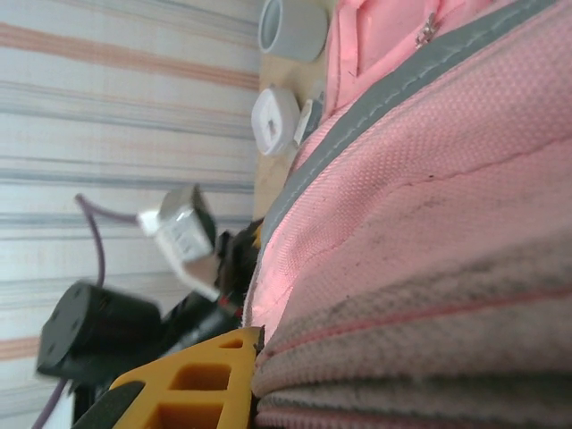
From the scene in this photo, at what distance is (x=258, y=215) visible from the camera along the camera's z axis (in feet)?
2.248

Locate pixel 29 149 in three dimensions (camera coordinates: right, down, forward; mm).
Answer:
(-426, -105, 585)

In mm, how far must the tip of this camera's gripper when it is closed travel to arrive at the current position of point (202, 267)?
160

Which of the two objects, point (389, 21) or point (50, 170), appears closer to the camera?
point (389, 21)

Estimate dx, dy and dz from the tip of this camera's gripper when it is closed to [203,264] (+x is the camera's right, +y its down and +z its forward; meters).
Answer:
(-0.057, 0.002, 0.151)

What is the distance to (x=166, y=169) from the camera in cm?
68.7

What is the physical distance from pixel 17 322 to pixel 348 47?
686 millimetres

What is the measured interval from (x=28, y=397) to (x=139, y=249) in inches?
12.67

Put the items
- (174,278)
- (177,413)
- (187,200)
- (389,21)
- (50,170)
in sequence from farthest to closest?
(174,278), (50,170), (389,21), (187,200), (177,413)

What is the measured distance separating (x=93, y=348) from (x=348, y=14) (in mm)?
352

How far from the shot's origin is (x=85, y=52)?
60.2 centimetres

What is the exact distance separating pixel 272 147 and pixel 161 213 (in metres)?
0.341

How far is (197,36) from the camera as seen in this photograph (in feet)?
2.240

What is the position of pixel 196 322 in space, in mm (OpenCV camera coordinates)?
(-65, 81, 260)

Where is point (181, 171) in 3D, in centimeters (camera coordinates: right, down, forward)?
(-20.3, -8.2, 70.0)

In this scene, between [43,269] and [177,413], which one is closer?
[177,413]

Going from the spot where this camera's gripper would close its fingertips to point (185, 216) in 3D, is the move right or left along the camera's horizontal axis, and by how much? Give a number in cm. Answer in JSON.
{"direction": "left", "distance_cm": 6.3}

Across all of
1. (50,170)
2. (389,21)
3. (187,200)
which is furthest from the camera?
(50,170)

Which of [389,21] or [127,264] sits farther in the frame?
[127,264]

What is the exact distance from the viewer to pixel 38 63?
0.575m

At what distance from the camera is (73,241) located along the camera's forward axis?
2.064 ft

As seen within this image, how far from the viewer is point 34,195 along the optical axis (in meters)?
0.595

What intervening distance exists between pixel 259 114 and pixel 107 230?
35.6cm

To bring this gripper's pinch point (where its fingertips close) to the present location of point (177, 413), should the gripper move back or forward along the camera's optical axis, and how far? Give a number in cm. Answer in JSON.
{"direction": "back", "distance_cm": 3.7}

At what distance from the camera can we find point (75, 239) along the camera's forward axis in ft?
2.067

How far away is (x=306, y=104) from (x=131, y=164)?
0.360 meters

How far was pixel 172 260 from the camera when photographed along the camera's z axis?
233mm
